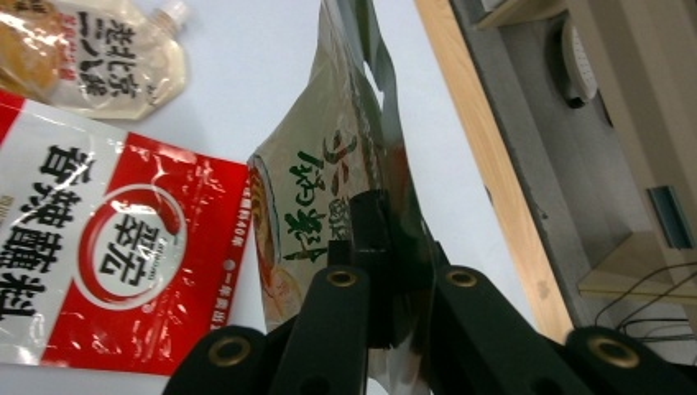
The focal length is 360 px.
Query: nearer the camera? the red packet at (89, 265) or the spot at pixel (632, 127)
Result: The red packet at (89, 265)
